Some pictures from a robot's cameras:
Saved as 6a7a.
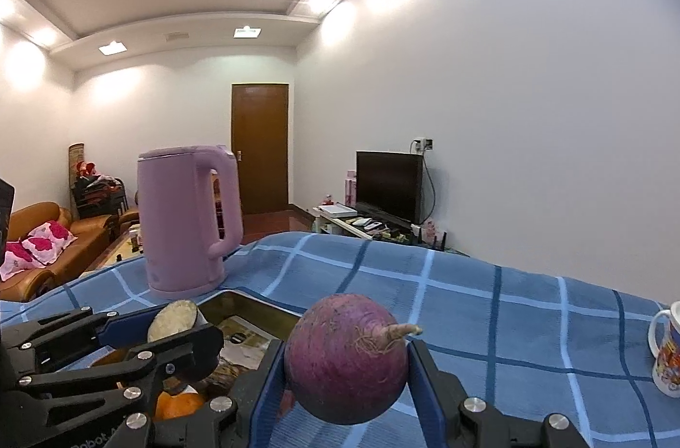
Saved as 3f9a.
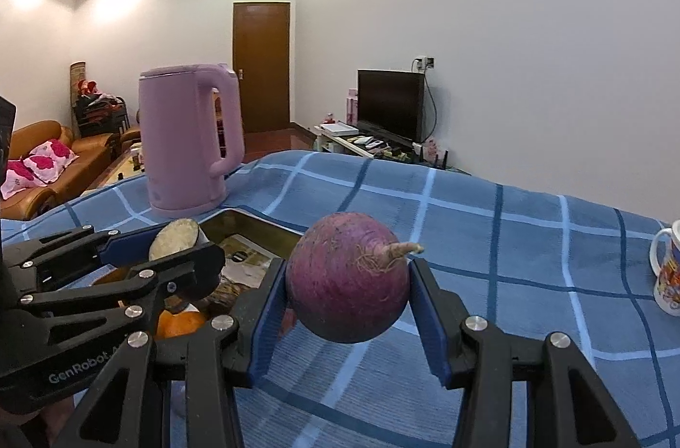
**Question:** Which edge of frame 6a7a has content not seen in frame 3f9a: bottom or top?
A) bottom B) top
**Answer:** B) top

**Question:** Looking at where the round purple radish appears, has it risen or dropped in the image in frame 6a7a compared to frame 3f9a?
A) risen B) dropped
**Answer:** B) dropped

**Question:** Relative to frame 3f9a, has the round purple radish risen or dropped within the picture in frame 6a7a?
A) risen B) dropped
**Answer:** B) dropped

